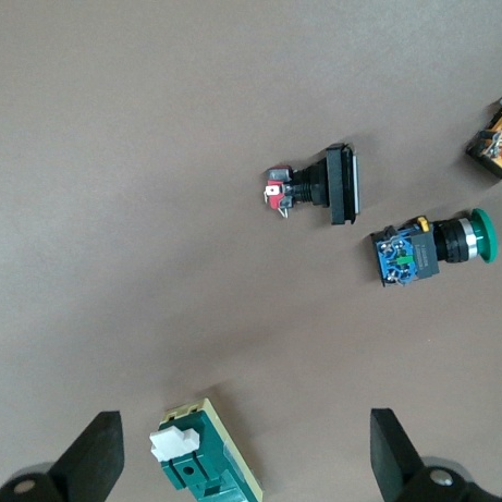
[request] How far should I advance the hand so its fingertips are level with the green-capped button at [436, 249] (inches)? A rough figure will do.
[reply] 5 in
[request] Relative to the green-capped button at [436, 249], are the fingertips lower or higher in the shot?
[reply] lower
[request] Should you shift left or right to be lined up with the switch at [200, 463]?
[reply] left
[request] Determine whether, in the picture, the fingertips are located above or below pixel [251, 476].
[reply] above
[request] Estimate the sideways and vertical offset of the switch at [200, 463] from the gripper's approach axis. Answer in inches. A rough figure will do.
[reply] 2 in to the left, then 5 in down
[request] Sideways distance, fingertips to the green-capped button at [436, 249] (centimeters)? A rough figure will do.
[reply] 12 cm to the right
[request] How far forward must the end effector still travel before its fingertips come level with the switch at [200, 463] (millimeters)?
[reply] 158 mm
